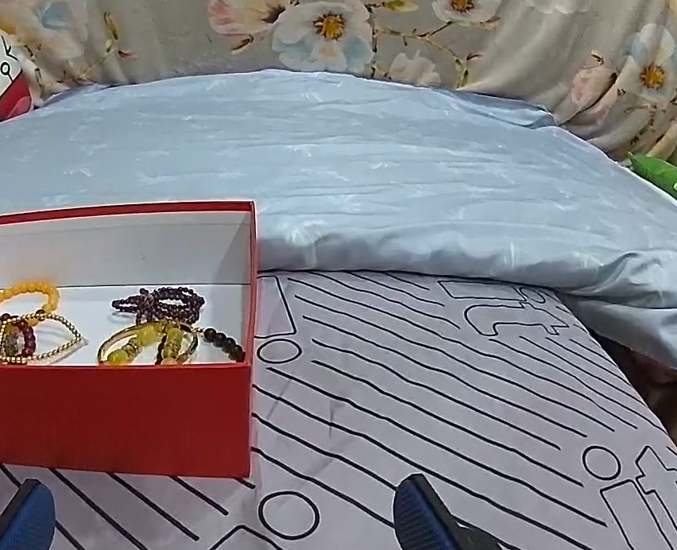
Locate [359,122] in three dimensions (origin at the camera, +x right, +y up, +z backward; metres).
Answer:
(0.043, 0.254, -0.797)

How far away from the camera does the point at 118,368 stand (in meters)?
0.166

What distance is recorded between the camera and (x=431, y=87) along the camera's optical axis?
1117mm

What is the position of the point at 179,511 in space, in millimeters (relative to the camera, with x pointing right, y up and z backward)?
(-65, -100, -184)

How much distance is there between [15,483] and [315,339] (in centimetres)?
19.3

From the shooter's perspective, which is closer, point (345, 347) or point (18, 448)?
point (18, 448)

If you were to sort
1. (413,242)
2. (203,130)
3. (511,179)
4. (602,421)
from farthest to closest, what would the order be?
(203,130), (511,179), (413,242), (602,421)

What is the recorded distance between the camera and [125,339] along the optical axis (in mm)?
285

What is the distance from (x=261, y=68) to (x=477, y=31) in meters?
0.511

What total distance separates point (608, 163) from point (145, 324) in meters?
0.991

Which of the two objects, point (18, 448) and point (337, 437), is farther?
point (337, 437)

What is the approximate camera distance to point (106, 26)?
2.991 ft

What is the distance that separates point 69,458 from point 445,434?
18.7 cm

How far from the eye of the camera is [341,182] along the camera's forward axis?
1.604 ft

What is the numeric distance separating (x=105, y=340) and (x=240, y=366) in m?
0.147

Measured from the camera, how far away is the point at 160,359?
10.24 inches

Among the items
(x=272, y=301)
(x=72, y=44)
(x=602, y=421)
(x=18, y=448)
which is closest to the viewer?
(x=18, y=448)

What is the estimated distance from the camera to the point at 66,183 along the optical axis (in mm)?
443

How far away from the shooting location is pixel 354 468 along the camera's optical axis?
8.57 inches

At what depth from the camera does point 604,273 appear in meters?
0.420

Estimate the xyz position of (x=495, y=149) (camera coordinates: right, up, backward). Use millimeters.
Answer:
(267, 212, -780)

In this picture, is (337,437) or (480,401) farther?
(480,401)

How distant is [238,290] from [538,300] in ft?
0.823
